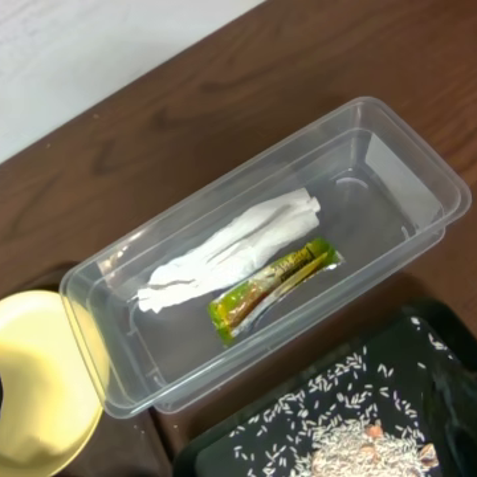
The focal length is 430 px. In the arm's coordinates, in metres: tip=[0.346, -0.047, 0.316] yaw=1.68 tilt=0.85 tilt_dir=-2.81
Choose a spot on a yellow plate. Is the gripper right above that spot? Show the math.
Yellow plate: at (20, 331)
Going straight down, the gripper lands at: (293, 410)
Gap right in the image ≈ -0.288 m
Gap up in the image ≈ 0.078 m
Image right, in the arm's axes = (cos(yaw), sin(yaw)) = (cos(1.68), sin(1.68)) = (-0.109, 0.994)
Image up, in the arm's axes = (-sin(yaw), cos(yaw)) = (-0.994, -0.109)
Move = gap right × image right + gap up × image up = -0.288 × (-0.109, 0.994) + 0.078 × (-0.994, -0.109) = (-0.046, -0.295) m
Goal = tip + move = (0.346, -0.047) + (-0.046, -0.295) = (0.300, -0.342) m
Distance to move = √((-0.046)² + (-0.295)²) = 0.299 m
Lined up (within 0.02 m)? 0.299 ≥ 0.02, so no
